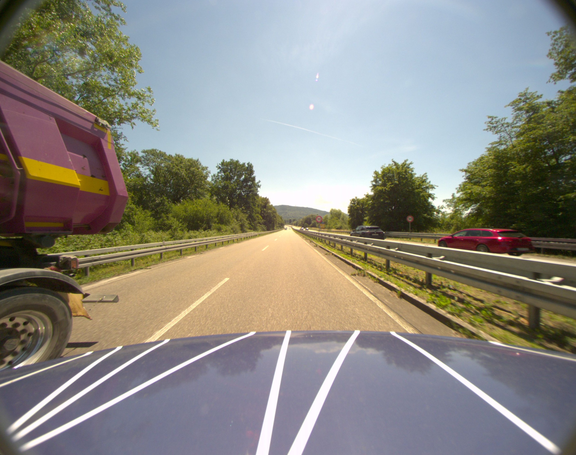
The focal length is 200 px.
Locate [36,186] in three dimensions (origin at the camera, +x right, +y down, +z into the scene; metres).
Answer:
(-2.60, -0.44, 2.08)

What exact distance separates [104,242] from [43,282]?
4.29ft

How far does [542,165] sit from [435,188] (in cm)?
1944

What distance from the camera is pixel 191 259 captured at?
1146 cm

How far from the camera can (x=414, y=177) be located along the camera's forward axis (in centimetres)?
3252

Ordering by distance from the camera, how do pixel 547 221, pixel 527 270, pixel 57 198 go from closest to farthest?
pixel 57 198 → pixel 527 270 → pixel 547 221

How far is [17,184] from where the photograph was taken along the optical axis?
1.97 m

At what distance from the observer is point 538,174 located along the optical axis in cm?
1368

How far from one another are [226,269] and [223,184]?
6171 cm

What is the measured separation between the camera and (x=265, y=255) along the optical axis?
1271cm

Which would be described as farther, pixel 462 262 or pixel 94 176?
pixel 462 262

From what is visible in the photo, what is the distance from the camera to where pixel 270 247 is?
17.1 m

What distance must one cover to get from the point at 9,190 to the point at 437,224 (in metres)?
38.4

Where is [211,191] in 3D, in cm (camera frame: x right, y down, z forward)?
(-2264, -1120, 5876)

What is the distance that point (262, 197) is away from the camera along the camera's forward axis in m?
78.8

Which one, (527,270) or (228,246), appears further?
(228,246)

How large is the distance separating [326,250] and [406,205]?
22225mm

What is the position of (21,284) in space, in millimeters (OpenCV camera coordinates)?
(-2784, 563, 2103)

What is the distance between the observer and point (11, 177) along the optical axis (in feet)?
6.32

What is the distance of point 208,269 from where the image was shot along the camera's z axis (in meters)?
8.41

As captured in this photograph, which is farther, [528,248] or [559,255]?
[528,248]

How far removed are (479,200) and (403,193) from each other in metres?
15.9

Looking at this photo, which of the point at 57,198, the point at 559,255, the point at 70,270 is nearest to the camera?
the point at 57,198
